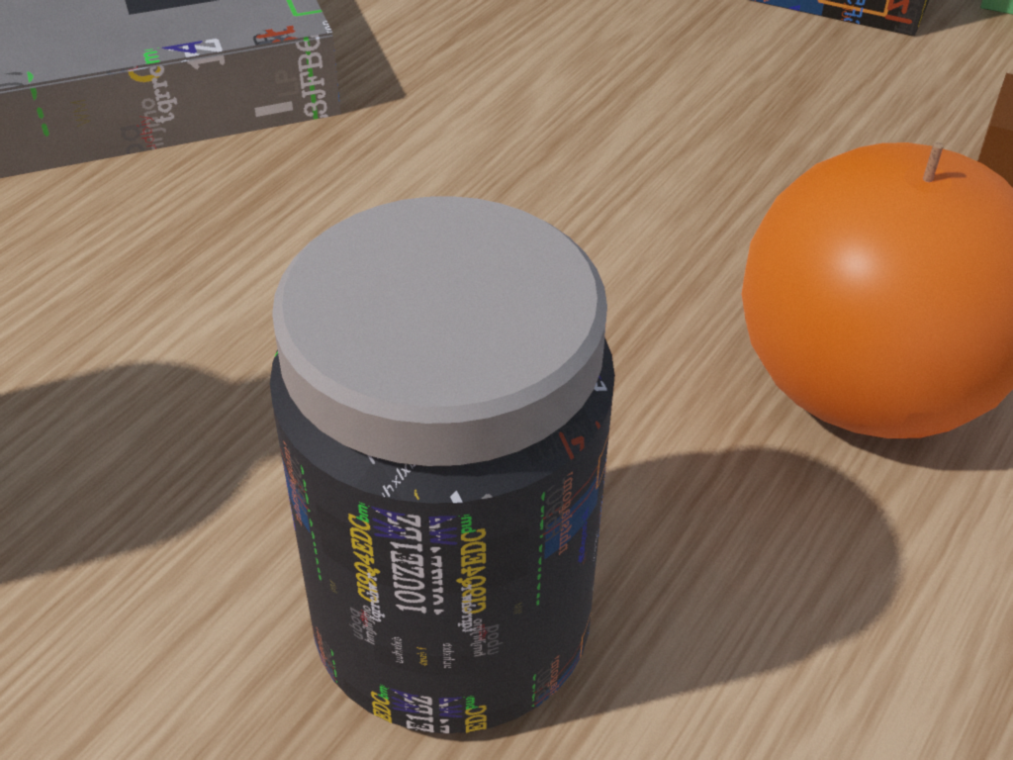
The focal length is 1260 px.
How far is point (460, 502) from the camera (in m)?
0.223
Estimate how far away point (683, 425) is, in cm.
35.6
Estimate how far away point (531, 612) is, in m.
0.257
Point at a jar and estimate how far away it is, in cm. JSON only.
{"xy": [444, 454], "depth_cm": 21.8}
